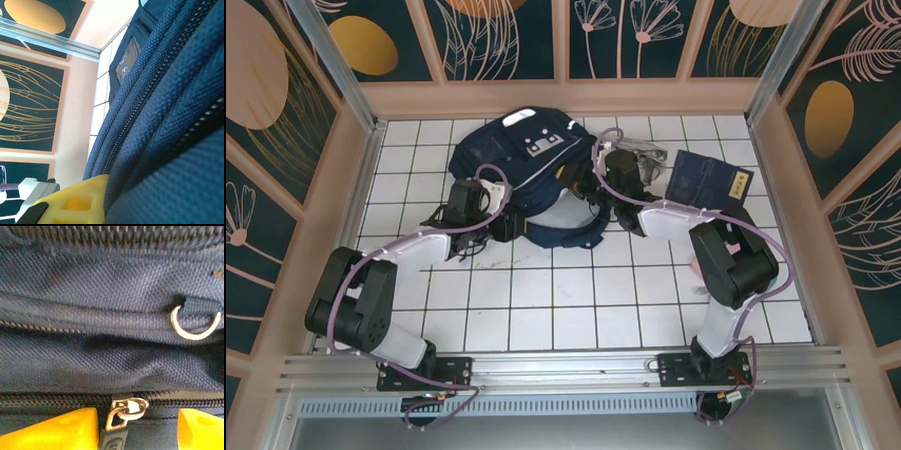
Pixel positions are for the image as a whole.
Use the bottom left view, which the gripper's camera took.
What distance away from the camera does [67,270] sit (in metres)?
0.072

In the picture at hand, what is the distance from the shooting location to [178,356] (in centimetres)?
9.1

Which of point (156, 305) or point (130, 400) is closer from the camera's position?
point (156, 305)

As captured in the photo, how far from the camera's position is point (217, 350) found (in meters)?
0.092

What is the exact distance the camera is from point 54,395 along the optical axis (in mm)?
99

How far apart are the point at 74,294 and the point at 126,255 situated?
0.019m

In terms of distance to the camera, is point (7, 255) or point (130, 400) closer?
point (7, 255)

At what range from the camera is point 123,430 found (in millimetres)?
102

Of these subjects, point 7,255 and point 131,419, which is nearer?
point 7,255

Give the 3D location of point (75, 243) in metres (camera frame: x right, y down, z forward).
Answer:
(-0.009, -0.025, 0.067)

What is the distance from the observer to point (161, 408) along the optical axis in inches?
4.10

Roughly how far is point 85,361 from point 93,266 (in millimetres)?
32

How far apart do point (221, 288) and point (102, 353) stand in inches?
1.72

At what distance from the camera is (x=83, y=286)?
2.93 inches

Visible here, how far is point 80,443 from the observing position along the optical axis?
74 millimetres

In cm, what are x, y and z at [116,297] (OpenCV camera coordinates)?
(0.1, -1.2, 7.6)

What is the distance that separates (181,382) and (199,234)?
5.1 centimetres

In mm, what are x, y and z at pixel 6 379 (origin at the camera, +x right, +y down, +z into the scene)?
(-35, 14, 91)

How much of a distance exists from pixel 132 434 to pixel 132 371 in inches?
1.54

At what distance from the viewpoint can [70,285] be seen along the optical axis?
2.92 inches
